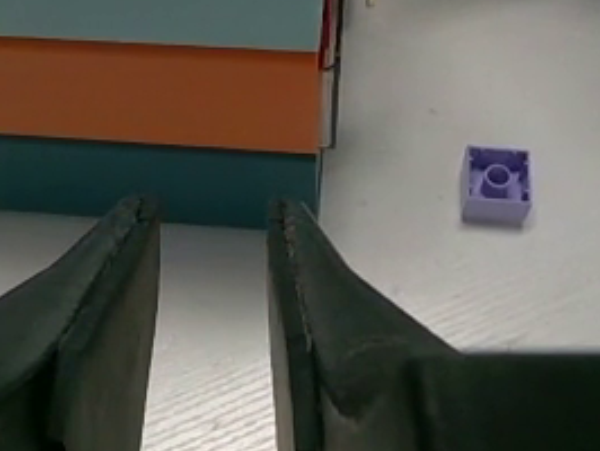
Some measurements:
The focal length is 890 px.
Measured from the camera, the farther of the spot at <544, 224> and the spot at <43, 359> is the spot at <544, 224>.
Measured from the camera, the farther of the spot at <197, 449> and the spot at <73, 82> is the spot at <197, 449>.
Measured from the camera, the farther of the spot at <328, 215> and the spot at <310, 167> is the spot at <328, 215>.
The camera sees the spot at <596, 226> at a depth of 462 millimetres.
